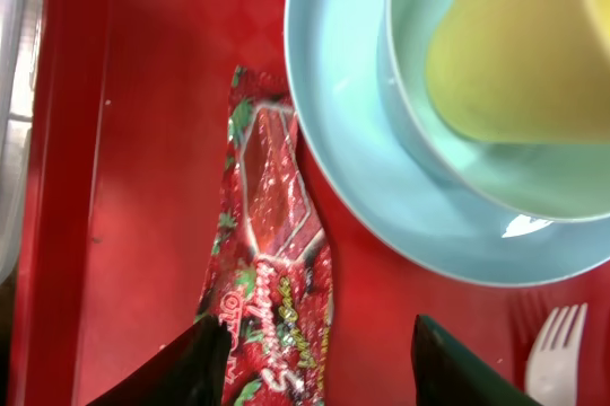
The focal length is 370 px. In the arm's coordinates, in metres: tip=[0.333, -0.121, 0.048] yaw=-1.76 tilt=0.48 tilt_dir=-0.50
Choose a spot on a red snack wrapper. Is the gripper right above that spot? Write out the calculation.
Red snack wrapper: at (268, 283)
Spot straight below the gripper: (297, 286)
Error right in the image ≈ -0.012 m
Error up in the image ≈ 0.002 m
Image right, in the arm's axes = (cos(yaw), sin(yaw)) = (cos(-1.76), sin(-1.76)) = (-0.188, -0.982)
Image up, in the arm's axes = (-sin(yaw), cos(yaw)) = (0.982, -0.188)
Move = error right * image right + error up * image up = -0.012 * (-0.188, -0.982) + 0.002 * (0.982, -0.188) = (0.004, 0.011) m
New position = tip + move = (0.333, -0.121) + (0.004, 0.011) = (0.337, -0.110) m
Length of the move = sqrt(0.004^2 + 0.011^2) = 0.012 m
Lined up (within 0.02 m)? 0.012 < 0.02, so yes
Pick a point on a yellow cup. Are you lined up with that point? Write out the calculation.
Yellow cup: at (554, 71)
Spot straight below the gripper: (297, 286)
Error right in the image ≈ 0.049 m
Error up in the image ≈ 0.063 m
Image right, in the arm's axes = (cos(yaw), sin(yaw)) = (cos(-1.76), sin(-1.76)) = (-0.188, -0.982)
Image up, in the arm's axes = (-sin(yaw), cos(yaw)) = (0.982, -0.188)
Move = error right * image right + error up * image up = 0.049 * (-0.188, -0.982) + 0.063 * (0.982, -0.188) = (0.053, -0.060) m
New position = tip + move = (0.333, -0.121) + (0.053, -0.060) = (0.386, -0.181) m
Length of the move = sqrt(0.053^2 + (-0.060)^2) = 0.080 m
Lined up (within 0.02 m)? 0.080 >= 0.02, so no
